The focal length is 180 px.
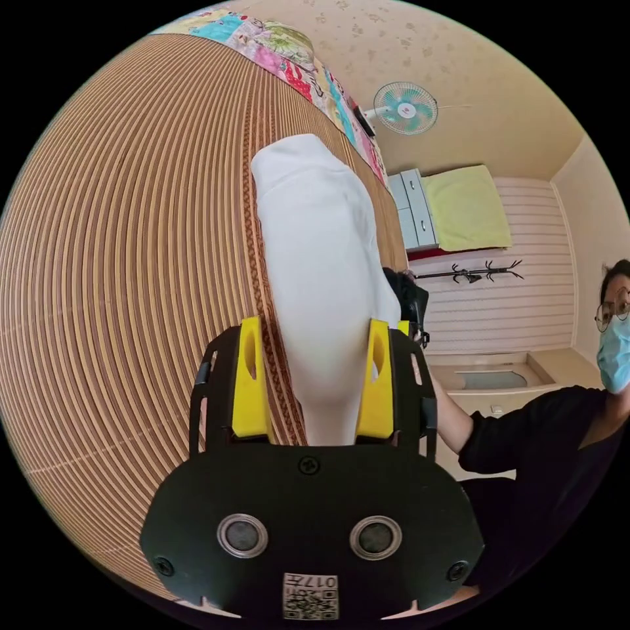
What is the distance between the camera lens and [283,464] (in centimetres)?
4.6

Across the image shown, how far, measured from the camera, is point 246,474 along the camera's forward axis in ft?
0.138

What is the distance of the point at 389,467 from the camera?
4.4 cm

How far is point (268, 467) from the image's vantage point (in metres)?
0.045

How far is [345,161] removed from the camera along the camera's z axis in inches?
16.88

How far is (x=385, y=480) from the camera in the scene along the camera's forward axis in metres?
0.041

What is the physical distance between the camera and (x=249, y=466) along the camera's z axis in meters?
0.044

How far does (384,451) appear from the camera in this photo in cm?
4.8

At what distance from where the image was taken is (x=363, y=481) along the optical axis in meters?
0.041
